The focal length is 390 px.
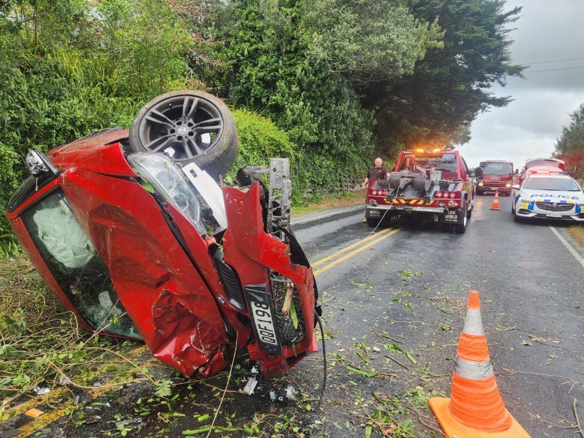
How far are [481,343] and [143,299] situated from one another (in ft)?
7.74

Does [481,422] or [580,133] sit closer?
[481,422]

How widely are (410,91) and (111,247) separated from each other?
81.7 feet

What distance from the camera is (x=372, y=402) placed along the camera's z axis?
2758 mm

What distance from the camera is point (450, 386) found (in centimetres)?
302

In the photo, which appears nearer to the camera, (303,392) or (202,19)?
(303,392)

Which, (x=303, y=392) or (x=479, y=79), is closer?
(x=303, y=392)

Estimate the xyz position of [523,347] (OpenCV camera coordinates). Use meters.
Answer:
(2.23, 1.24, 3.80)

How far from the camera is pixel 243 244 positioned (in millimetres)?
2199

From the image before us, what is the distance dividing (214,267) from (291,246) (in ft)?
1.63

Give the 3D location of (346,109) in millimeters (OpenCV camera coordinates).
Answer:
(2489, -5055, 18204)

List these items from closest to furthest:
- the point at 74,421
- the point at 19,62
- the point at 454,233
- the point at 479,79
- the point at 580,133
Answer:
the point at 74,421, the point at 19,62, the point at 454,233, the point at 479,79, the point at 580,133

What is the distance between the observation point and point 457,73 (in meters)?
24.1

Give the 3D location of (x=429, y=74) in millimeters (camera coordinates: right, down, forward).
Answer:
(7781, -8198, 22562)

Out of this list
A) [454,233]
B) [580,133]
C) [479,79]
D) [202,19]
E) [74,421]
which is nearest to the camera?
[74,421]

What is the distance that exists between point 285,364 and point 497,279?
184 inches

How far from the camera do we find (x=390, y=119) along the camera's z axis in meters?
27.2

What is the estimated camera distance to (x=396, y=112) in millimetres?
26821

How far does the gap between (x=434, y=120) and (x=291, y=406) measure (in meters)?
28.5

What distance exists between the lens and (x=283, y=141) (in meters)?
14.8

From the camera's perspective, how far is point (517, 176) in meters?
37.8

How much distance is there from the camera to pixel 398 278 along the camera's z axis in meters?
5.87

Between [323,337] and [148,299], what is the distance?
1226 millimetres
